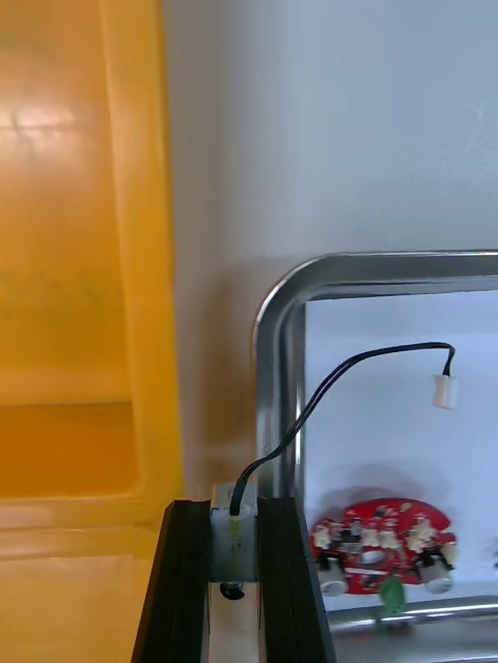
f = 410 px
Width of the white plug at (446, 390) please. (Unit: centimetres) 1.3
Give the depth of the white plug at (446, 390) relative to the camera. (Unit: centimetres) 22.3
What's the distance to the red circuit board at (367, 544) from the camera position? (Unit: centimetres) 23.0
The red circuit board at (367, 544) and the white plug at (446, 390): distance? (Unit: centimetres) 9.9
